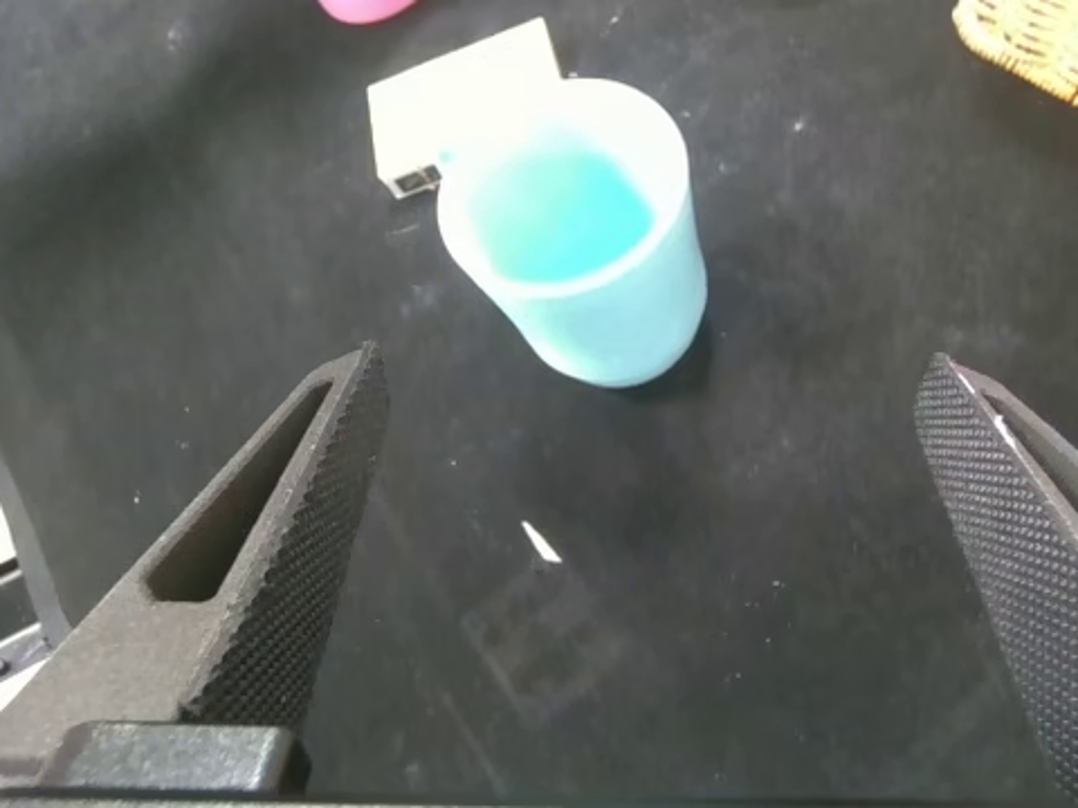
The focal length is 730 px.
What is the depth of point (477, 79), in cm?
35.2
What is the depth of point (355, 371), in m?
0.114
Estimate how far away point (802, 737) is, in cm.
23.7
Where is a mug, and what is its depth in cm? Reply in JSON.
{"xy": [582, 225], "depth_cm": 27.3}
